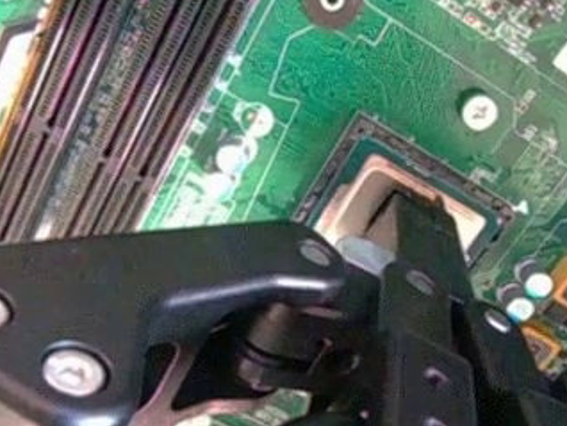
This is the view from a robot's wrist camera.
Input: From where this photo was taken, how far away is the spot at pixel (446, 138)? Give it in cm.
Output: 15.4
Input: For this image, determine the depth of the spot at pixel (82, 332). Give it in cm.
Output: 7.7
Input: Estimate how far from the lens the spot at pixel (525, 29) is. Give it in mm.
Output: 145
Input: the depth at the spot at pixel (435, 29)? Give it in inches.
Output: 5.8
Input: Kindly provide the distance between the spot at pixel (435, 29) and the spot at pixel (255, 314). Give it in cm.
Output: 7.5
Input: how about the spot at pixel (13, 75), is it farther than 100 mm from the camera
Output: Yes
